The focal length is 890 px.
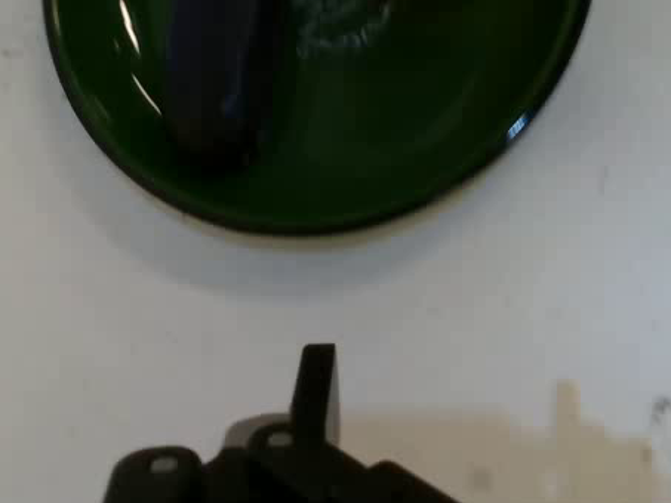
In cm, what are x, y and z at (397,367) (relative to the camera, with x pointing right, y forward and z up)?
(2.5, 35.7, -4.6)

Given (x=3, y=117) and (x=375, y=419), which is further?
(x=3, y=117)

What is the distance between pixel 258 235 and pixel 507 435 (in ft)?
0.42

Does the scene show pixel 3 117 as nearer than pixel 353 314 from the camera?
No

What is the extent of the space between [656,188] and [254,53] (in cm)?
16.5

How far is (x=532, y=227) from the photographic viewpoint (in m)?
0.35

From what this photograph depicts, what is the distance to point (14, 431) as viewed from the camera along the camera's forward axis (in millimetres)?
389

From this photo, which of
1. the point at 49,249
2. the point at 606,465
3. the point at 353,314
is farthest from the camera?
the point at 49,249

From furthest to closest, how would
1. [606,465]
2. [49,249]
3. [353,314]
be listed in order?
[49,249] > [353,314] > [606,465]

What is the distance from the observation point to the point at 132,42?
392 millimetres

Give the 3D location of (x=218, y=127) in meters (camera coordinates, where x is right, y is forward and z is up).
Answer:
(-0.045, 0.345, 0.048)

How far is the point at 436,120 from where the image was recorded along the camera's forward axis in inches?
14.31

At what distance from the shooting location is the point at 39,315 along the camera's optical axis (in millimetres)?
393

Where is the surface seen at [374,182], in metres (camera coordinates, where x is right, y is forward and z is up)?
(0.016, 0.364, 0.028)

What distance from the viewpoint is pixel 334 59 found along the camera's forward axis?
1.237 feet

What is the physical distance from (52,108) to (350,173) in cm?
14.0

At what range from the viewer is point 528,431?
0.34 m

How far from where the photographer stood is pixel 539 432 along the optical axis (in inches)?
13.49

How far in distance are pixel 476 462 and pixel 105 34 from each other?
9.22 inches

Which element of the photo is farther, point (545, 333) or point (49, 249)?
point (49, 249)

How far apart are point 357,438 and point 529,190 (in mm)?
120

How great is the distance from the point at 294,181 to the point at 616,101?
13.4cm

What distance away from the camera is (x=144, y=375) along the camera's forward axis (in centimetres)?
37.9
